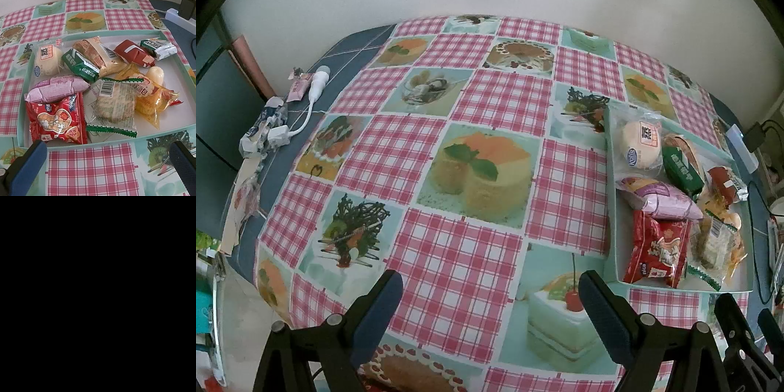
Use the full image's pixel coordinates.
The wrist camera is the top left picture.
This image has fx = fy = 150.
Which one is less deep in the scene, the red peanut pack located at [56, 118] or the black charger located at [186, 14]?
The nearer one is the red peanut pack.
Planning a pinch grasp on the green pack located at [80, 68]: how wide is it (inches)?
Around 1.1 inches across.
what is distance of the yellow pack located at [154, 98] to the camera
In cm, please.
It's roughly 19.3 centimetres from the lens.
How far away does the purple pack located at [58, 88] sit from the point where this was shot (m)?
Approximately 0.200 metres.
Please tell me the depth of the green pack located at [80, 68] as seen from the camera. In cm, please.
Somewhere near 20.6 centimetres.
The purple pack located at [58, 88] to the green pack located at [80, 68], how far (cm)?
~4.3 centimetres
